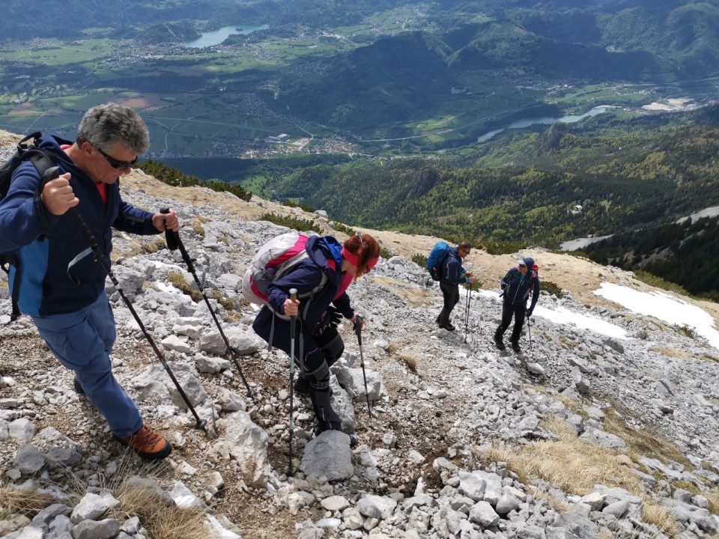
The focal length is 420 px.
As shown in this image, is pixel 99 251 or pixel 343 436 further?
pixel 343 436

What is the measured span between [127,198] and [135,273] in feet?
42.3

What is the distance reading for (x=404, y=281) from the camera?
18875mm

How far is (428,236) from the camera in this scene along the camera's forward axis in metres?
33.7

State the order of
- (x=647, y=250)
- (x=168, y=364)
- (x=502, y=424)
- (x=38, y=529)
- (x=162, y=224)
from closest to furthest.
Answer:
1. (x=38, y=529)
2. (x=162, y=224)
3. (x=168, y=364)
4. (x=502, y=424)
5. (x=647, y=250)

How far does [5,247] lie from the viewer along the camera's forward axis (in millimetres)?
2928

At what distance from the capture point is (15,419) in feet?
14.2

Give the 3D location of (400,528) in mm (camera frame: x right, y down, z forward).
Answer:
(475, 3017, 4848)

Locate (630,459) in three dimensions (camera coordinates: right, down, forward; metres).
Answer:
(5.42, 3.79, 8.32)

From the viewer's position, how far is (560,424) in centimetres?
848

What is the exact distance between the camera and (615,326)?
21406mm

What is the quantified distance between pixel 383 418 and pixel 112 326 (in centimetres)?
441

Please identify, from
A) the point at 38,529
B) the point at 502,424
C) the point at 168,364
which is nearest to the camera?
the point at 38,529

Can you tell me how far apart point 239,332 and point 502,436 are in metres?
5.03

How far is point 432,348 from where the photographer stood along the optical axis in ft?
36.0

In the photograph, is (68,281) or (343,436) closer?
(68,281)

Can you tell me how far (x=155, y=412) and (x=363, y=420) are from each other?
3.17 meters

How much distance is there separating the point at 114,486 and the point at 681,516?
306 inches

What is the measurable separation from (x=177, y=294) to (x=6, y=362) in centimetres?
357

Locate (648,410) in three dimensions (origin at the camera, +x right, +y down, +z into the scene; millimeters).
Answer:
(8650, 4219, 12461)

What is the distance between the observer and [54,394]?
16.1 feet

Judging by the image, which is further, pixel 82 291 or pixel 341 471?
pixel 341 471

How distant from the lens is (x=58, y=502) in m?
3.57
